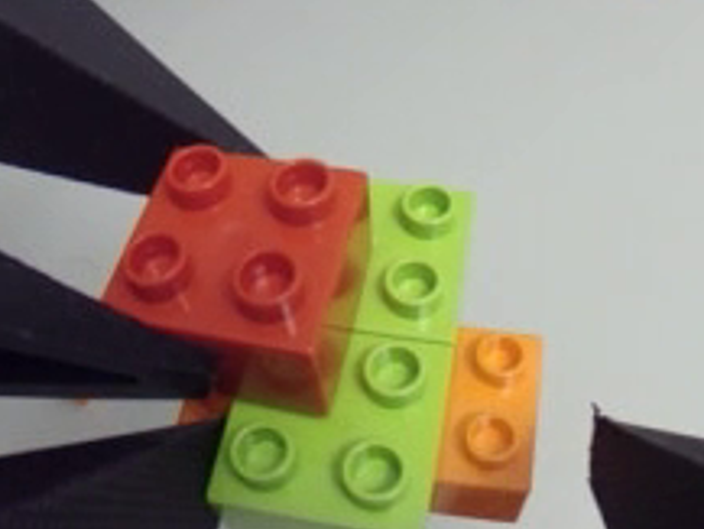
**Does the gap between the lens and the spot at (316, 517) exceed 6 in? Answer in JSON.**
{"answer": false}

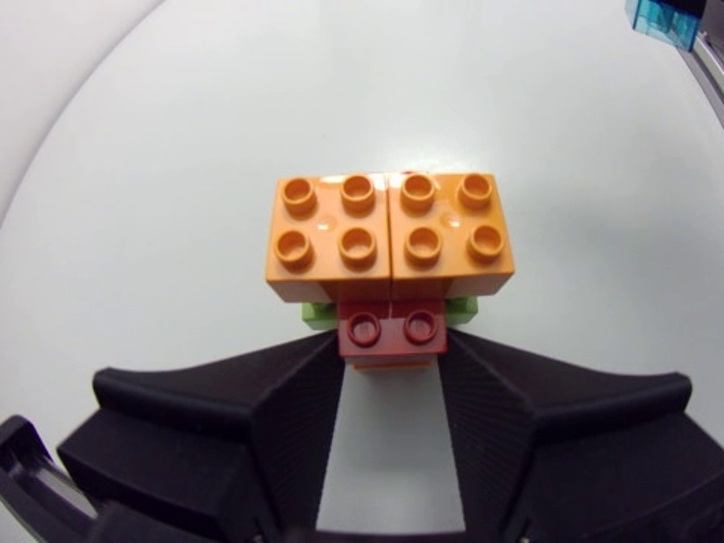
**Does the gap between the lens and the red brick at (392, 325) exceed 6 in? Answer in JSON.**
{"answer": false}

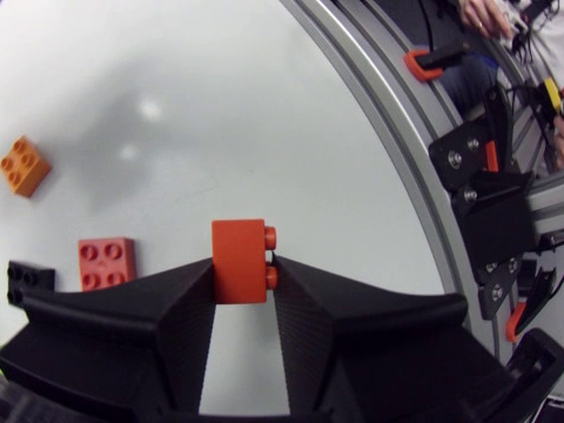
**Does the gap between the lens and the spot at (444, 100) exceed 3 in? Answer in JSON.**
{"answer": true}

